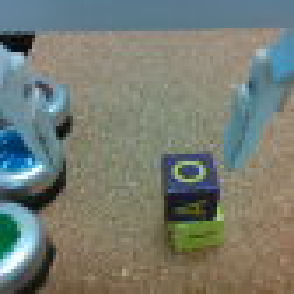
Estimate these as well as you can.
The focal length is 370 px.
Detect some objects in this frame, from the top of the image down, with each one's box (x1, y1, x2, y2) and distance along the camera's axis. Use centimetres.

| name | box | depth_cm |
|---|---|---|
| silver round button | [35, 77, 70, 130] | 35.2 |
| silver round button | [0, 126, 63, 200] | 28.3 |
| silver round button | [0, 203, 46, 294] | 24.5 |
| green letter block | [168, 206, 224, 252] | 26.5 |

